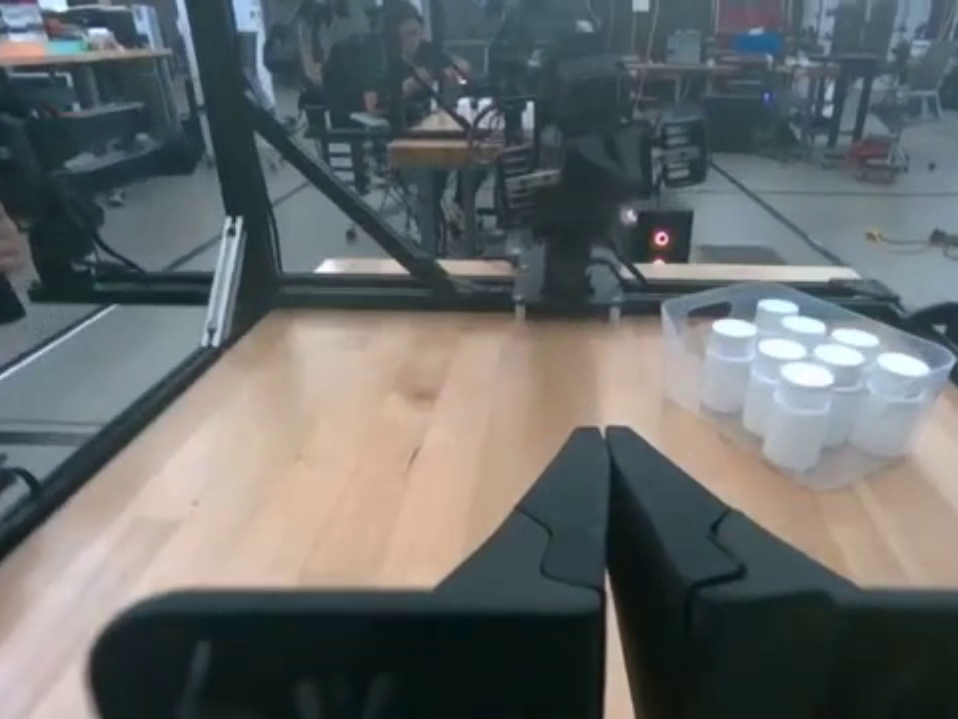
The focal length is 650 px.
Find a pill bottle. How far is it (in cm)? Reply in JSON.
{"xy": [779, 350], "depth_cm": 49.8}
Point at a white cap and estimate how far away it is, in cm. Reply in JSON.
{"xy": [733, 332], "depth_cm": 52.2}
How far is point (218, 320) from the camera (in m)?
0.676
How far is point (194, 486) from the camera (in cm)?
46.0
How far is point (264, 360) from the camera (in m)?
0.637
